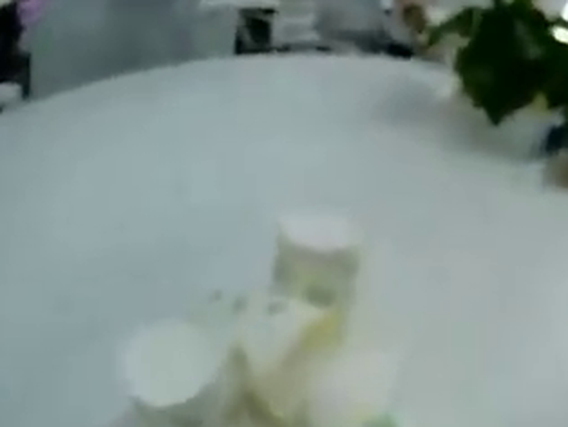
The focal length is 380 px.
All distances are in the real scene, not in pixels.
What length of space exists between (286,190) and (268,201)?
1.16 inches

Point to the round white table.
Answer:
(75, 185)

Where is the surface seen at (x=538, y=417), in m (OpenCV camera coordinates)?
(0.176, 0.143, 0.202)

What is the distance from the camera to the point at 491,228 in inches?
15.57

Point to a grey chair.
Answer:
[138, 13]

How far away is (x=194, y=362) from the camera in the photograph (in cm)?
16.0

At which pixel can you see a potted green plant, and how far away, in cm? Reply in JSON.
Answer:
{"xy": [545, 62], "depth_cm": 46.2}

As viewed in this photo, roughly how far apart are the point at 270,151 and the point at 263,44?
2283 mm

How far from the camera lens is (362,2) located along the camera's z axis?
7.682ft

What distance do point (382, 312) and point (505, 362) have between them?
4.23 inches

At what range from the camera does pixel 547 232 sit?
0.404 metres

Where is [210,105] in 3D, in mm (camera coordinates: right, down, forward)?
(-135, -185, 644)

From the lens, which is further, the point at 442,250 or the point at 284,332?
the point at 442,250

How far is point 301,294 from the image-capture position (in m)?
0.231

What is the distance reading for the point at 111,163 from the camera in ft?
1.572

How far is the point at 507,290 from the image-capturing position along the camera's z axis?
31.3 centimetres

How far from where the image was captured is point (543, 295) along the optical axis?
0.309m

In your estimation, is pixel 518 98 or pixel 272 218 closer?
pixel 272 218

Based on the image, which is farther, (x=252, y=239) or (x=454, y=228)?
(x=454, y=228)

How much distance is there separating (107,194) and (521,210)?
0.517m
